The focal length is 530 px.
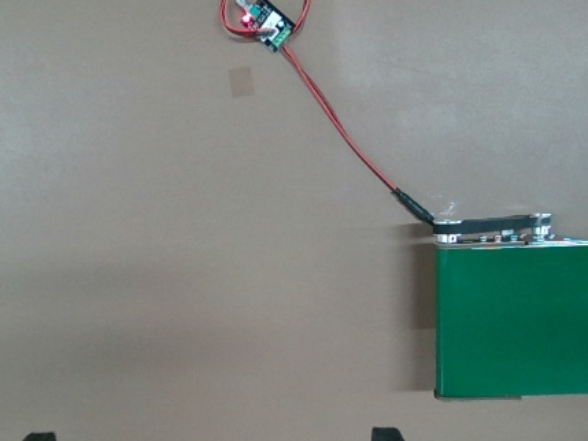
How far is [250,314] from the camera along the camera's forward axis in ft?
1.938

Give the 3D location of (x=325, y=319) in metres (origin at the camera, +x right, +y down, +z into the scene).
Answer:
(0.034, 0.111, 0.593)

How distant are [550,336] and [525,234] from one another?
10.1cm

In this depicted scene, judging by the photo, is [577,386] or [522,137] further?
[522,137]

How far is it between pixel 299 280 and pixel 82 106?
30.4cm

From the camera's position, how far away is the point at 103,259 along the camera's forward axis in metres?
0.582

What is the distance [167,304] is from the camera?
23.13 inches

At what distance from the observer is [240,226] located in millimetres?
581

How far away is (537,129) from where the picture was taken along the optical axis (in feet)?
1.892

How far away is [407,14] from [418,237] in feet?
0.762

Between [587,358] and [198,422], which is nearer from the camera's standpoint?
[587,358]

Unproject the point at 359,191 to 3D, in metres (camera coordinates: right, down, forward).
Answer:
(0.069, -0.031, 0.580)

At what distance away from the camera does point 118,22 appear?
21.95 inches

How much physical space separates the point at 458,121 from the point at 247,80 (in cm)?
22.6

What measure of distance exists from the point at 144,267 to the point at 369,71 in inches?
12.67

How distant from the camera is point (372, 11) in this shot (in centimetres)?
56.2

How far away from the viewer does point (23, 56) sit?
0.559m

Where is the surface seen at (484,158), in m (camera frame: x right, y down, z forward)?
(0.199, -0.065, 0.579)

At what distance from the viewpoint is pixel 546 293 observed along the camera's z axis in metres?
0.523

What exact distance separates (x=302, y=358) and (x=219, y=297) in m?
0.115
